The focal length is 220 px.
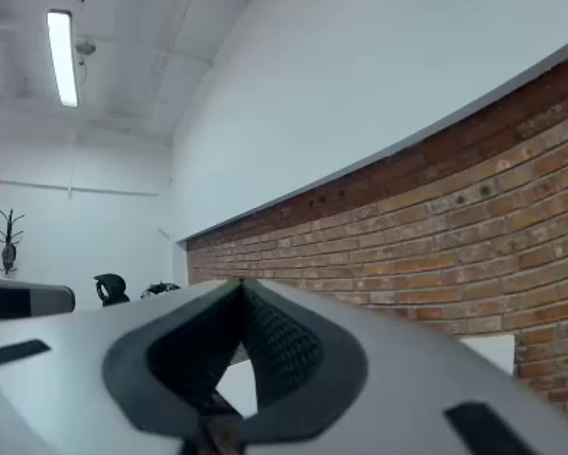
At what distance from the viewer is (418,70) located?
0.554 meters

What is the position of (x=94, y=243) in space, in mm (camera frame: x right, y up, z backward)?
(-2385, -342, -2231)

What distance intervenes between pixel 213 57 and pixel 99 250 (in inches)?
109.49

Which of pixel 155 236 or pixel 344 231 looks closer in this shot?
pixel 344 231

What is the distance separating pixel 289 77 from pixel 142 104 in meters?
2.502

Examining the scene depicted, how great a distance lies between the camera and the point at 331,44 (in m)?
0.767

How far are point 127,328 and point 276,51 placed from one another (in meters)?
1.455

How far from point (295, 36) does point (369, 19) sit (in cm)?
47.7

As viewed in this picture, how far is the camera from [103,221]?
233.2 centimetres

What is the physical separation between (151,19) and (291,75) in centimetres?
165.0

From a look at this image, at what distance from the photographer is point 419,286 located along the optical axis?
0.781 metres

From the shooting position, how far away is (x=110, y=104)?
81.67 inches

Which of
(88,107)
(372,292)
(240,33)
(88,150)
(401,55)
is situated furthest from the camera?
(88,150)

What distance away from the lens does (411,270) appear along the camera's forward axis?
80.3 centimetres

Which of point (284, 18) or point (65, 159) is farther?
point (65, 159)

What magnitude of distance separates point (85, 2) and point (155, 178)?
2.450 metres

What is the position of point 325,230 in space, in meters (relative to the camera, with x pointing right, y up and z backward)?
(0.206, -0.017, -1.103)

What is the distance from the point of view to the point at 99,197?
7.600 feet

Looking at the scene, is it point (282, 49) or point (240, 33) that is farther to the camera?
point (240, 33)

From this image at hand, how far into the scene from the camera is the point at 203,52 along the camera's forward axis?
5.426 ft

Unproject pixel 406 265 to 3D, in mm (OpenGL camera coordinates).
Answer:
(460, -154, -816)

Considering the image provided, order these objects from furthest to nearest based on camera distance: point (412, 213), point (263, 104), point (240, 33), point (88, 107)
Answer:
point (88, 107) → point (240, 33) → point (263, 104) → point (412, 213)

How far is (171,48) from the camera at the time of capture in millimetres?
1495
